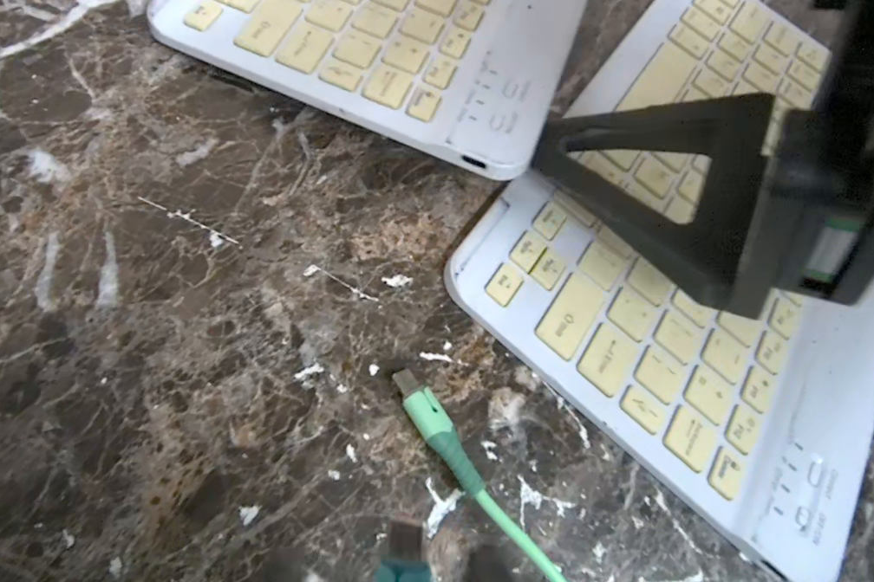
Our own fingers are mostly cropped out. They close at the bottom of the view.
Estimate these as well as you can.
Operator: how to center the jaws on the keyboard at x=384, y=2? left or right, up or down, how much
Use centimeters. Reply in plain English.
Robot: You'd go 0.2 cm to the right and 6.5 cm up.
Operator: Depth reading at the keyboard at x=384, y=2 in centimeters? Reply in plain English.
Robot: It's about 24.1 cm away.
